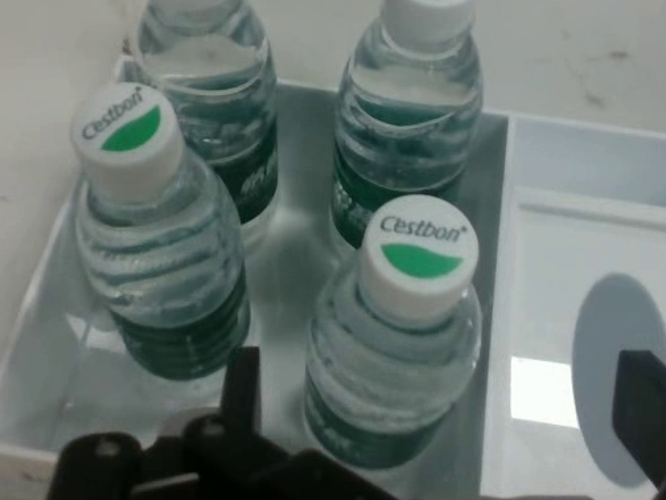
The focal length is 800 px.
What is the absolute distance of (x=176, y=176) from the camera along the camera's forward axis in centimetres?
25.2

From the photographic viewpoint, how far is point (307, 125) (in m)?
0.413

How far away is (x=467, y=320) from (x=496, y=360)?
0.083m

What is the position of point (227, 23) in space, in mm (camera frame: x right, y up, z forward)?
(-39, 85, 298)

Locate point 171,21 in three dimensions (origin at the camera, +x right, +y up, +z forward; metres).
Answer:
(-0.059, 0.084, 0.289)

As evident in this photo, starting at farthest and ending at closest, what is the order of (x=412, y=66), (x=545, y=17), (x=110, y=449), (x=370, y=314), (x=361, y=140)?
(x=545, y=17)
(x=361, y=140)
(x=412, y=66)
(x=370, y=314)
(x=110, y=449)

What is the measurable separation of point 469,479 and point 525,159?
16.3 centimetres

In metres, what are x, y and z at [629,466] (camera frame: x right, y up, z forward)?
(0.112, -0.082, 0.313)

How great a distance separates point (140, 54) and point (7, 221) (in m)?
0.174

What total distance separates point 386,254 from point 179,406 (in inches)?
8.02

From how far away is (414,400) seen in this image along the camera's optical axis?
0.883 feet

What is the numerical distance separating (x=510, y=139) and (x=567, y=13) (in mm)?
193

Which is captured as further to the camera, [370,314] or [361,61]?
[361,61]

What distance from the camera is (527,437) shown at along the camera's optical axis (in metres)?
0.315

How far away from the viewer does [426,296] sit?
0.219 m

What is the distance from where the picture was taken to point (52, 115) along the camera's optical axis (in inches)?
18.54

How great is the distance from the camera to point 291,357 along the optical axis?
1.317ft

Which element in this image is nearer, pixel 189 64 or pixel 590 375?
pixel 189 64

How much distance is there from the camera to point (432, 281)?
218 mm

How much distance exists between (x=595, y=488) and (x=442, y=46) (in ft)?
0.570

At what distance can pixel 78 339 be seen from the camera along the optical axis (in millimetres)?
391

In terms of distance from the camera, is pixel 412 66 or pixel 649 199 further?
pixel 649 199

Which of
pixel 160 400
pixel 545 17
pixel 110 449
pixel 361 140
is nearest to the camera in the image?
pixel 110 449
